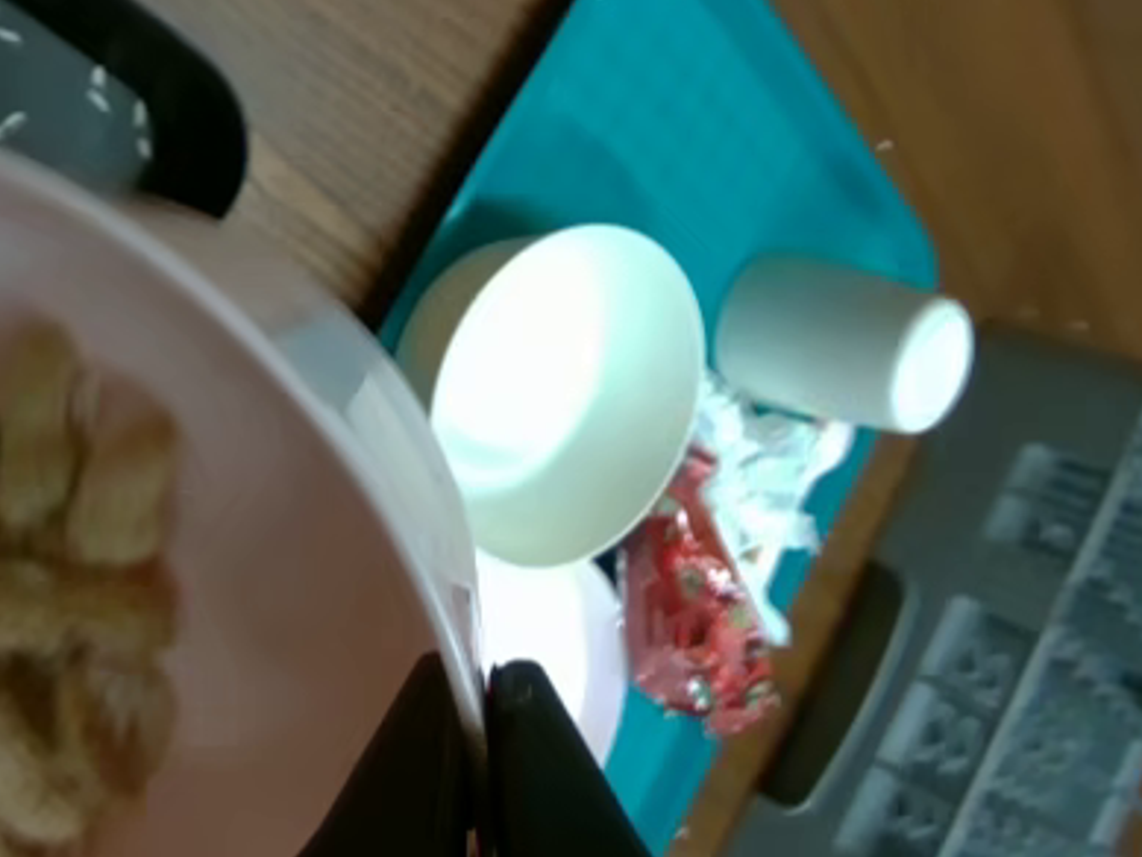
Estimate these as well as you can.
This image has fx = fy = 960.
- Which thirds line would the cup have to cross the centre of the frame to reach: right or left?
A. left
B. right
- A
- If y grows downward from the top of the photo, does the red snack wrapper have a bigger y than the cup?
A. no
B. yes
- B
- When adding a border on one side to centre the cup, which side is left without a border, left or right?
A. left
B. right
- A
